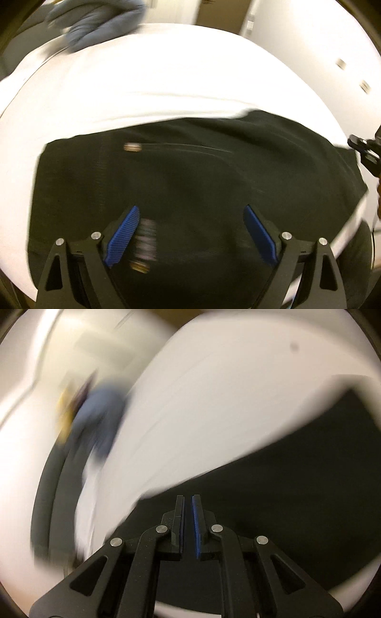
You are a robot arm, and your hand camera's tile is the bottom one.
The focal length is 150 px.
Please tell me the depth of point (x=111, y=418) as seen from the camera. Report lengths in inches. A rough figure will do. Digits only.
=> 34
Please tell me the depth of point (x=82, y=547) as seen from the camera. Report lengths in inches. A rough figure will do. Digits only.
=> 29
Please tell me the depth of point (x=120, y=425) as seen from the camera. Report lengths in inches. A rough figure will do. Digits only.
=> 36
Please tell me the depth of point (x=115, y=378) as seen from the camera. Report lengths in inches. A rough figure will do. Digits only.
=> 64
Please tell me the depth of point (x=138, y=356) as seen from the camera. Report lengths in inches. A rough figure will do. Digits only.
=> 59
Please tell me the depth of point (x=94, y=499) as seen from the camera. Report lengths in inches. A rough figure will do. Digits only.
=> 39
